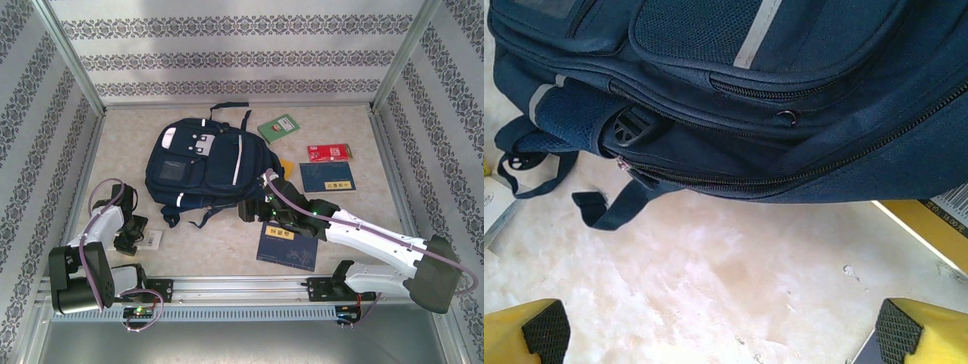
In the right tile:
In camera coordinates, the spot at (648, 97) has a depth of 227 millimeters.
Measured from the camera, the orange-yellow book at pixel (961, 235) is 188 millimeters away.
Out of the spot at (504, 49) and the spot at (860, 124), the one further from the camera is the spot at (504, 49).
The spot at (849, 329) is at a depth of 209 millimeters.
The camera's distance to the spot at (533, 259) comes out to 325 millimeters.
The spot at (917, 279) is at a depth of 202 millimeters.
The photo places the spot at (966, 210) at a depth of 190 millimeters.
